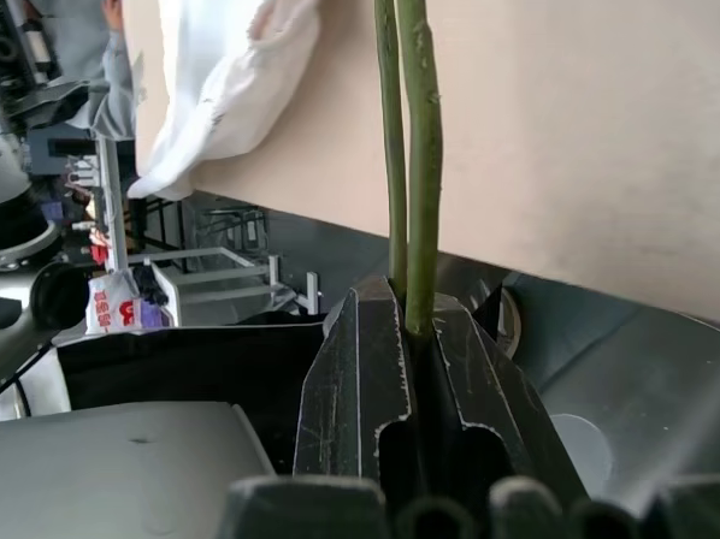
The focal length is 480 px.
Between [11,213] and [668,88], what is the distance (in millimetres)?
466

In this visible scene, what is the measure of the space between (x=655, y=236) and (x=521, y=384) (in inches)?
3.04

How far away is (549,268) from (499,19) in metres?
0.08

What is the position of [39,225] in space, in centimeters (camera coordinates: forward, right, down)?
(42.4, -28.7, -3.9)

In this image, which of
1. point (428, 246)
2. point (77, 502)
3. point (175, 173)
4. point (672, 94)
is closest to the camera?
point (428, 246)

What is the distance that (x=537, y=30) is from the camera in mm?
133

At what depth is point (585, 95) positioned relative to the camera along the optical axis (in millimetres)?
125

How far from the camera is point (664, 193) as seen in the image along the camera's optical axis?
0.371 feet

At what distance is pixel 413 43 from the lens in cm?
6.3

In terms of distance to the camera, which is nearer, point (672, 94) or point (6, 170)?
point (672, 94)

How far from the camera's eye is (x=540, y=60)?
0.13 meters

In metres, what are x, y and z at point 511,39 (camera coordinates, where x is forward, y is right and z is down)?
(0.141, 0.045, -0.069)

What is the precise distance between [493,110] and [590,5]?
0.125 ft

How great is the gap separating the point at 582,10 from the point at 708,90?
0.129 feet

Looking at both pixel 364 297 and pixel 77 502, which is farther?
pixel 77 502

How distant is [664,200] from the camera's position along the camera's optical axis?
4.46 inches

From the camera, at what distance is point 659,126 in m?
0.11

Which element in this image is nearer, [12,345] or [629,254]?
[629,254]

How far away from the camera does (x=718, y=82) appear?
0.331 ft

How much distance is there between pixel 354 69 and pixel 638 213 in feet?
0.45

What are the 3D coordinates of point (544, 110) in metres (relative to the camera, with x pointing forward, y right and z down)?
(0.135, 0.053, -0.046)

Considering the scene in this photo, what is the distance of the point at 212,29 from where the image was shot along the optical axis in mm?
305

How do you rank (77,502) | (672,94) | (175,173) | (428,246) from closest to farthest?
(428,246)
(672,94)
(77,502)
(175,173)
